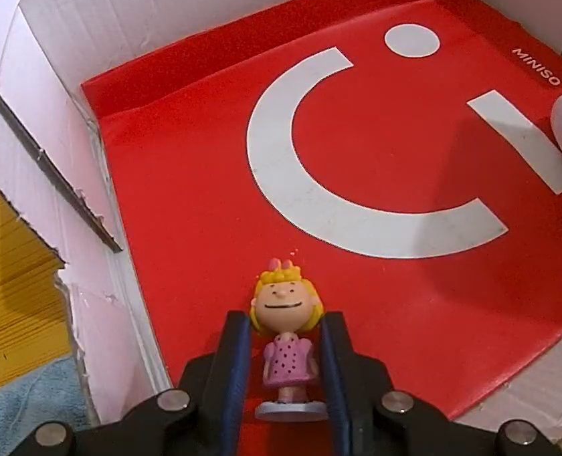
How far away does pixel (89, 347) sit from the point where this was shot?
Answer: Approximately 9.9 cm.
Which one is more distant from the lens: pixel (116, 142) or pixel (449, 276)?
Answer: Pixel (116, 142), I'd say.
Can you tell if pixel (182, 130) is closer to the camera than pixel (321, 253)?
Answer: no
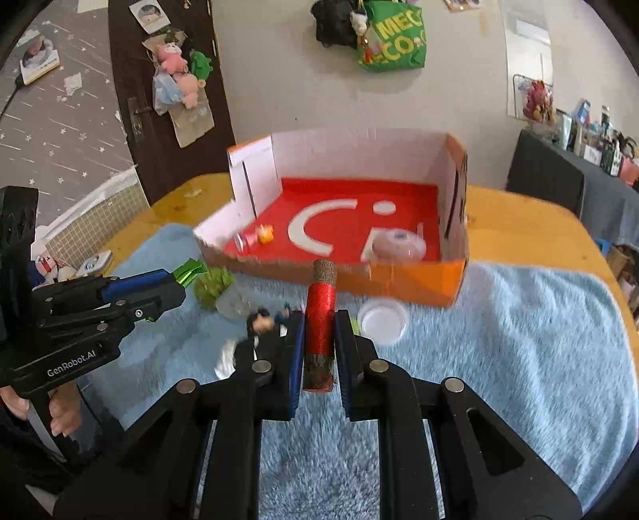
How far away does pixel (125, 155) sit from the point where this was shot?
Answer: Approximately 84.8 cm.
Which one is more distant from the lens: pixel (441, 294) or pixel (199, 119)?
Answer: Pixel (199, 119), I'd say.
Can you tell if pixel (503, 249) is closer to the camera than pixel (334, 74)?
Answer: yes
